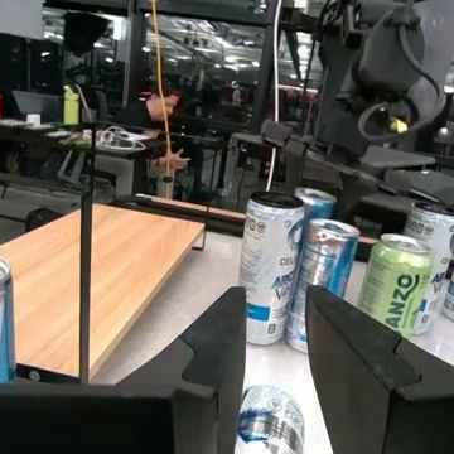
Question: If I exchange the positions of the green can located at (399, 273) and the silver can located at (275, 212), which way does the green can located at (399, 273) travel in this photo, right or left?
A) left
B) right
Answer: A) left

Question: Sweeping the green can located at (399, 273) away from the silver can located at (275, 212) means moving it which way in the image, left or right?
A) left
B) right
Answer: B) right

